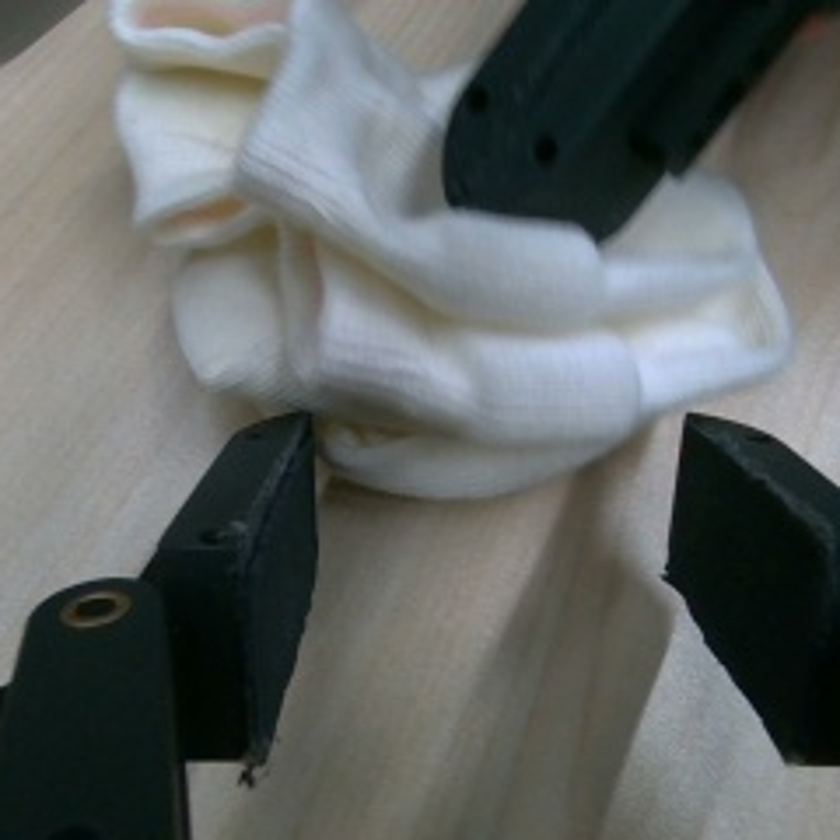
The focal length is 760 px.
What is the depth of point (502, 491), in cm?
10.8
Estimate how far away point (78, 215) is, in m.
0.130
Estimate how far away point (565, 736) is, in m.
0.104
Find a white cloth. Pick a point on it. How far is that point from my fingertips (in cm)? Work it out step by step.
Where the fingertips would meet: at (495, 470), depth ~ 11.4 cm
White cloth: at (484, 341), depth ~ 8.5 cm
Forward = object depth - fingertip depth = 8.5 - 11.4 = -2.9 cm
Right of the fingertips ~ -0.4 cm
Down from the fingertips ~ -1.6 cm
Distance = sqrt(forward**2 + right**2 + down**2) = sqrt((-2.9)**2 + (-0.4)**2 + (-1.6)**2) = 3.3 cm
